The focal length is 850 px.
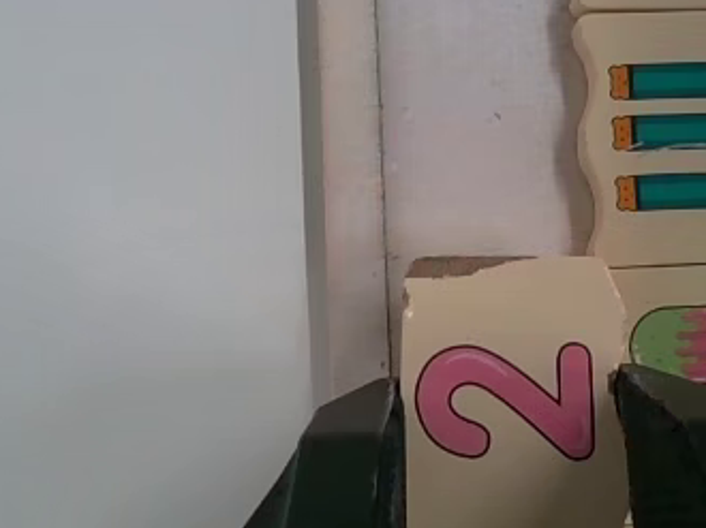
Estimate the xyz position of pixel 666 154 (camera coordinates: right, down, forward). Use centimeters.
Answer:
(4.4, -1.5, 11.6)

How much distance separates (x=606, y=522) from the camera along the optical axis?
9.1cm

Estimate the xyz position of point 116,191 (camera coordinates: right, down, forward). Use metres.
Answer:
(-0.033, -0.010, 0.125)

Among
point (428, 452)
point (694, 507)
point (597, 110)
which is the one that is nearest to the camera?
point (694, 507)

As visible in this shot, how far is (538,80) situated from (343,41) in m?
0.03

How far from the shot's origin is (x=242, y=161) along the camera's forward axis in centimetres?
12.4

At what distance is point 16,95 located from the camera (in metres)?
0.13

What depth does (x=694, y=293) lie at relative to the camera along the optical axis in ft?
0.38

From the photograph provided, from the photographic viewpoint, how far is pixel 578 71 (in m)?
0.12

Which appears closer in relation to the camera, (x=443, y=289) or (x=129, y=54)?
(x=443, y=289)

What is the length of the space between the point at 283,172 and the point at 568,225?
41 millimetres

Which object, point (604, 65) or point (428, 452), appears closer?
point (428, 452)

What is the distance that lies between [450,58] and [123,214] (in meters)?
0.05

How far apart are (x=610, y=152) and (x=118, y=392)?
0.08 metres

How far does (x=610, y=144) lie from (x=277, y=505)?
0.231 ft

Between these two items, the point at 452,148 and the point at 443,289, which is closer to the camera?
the point at 443,289

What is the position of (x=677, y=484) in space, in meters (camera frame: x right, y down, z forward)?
(0.031, 0.021, 0.077)

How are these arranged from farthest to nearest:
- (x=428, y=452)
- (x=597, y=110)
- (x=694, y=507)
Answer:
(x=597, y=110), (x=428, y=452), (x=694, y=507)

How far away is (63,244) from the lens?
124 mm

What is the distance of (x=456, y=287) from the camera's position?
10.0cm

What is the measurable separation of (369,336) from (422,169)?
0.03 metres

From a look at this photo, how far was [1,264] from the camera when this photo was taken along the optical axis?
125mm

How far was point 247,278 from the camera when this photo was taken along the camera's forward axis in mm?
123
